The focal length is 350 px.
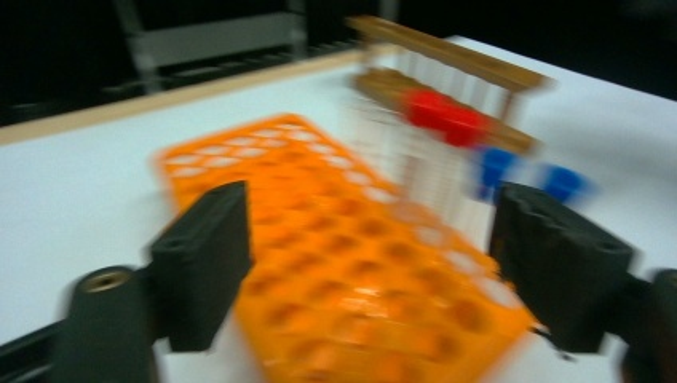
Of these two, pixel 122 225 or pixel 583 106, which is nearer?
pixel 122 225

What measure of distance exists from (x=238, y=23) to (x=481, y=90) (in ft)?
5.075

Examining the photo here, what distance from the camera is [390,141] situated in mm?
368

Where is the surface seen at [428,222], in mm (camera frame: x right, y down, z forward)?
(47, 16, 181)

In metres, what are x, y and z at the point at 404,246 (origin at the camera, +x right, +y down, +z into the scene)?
(0.036, 0.030, 0.190)

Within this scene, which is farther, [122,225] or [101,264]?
[122,225]

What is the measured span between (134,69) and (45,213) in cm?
199.6

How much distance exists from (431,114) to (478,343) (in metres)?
0.102

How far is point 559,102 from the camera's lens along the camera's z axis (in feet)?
1.453

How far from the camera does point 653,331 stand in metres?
0.057

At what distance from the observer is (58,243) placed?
0.252 m

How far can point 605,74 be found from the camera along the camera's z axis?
0.822 metres

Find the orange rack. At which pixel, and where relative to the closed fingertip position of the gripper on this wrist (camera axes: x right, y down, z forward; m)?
(336, 264), offset (-0.011, 0.029, 0.065)

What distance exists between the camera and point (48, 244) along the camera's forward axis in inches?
9.89

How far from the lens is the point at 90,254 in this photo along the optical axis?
0.245m

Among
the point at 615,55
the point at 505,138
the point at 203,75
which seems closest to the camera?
the point at 505,138

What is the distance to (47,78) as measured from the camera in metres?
1.497

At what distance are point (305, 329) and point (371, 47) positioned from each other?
0.374 meters
